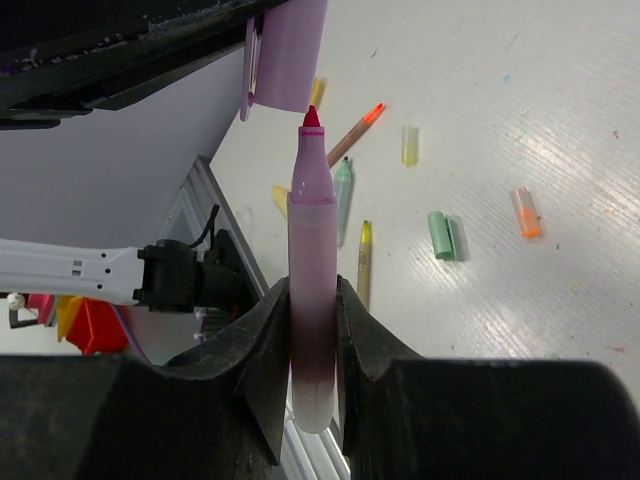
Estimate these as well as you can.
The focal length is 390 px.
Measured from the camera, the farther of point (x=400, y=336) and point (x=281, y=361) is point (x=400, y=336).
Measured from the camera, the farther of point (x=551, y=413) and point (x=214, y=269) is point (x=214, y=269).
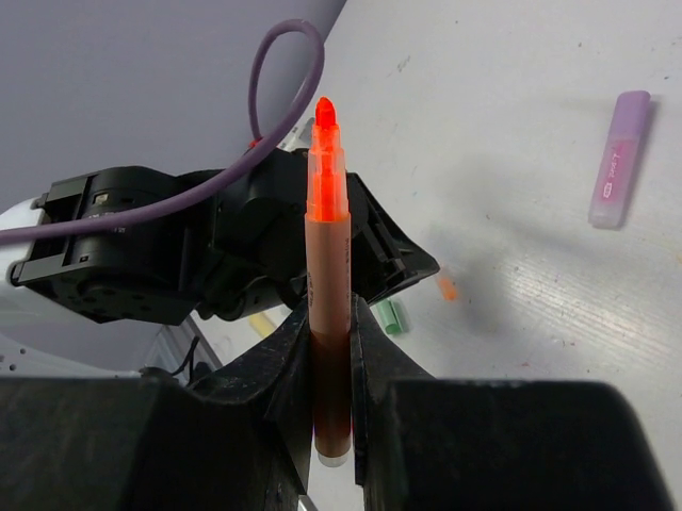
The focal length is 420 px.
Measured from the camera, the farther of point (x=118, y=230) and point (x=393, y=348) is point (x=118, y=230).
Measured from the camera, the farther of point (x=134, y=178) and point (x=243, y=130) is point (x=243, y=130).
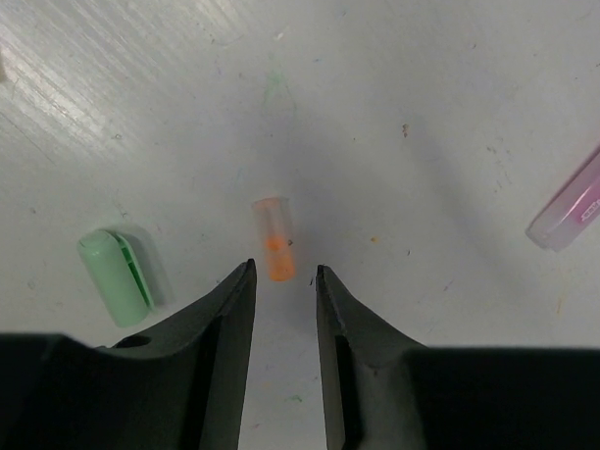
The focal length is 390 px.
Measured from the camera, the farther of point (x=476, y=24) and point (x=550, y=146) is point (x=550, y=146).
Measured from the camera, the farther of point (x=455, y=248) and point (x=481, y=416) is point (x=455, y=248).
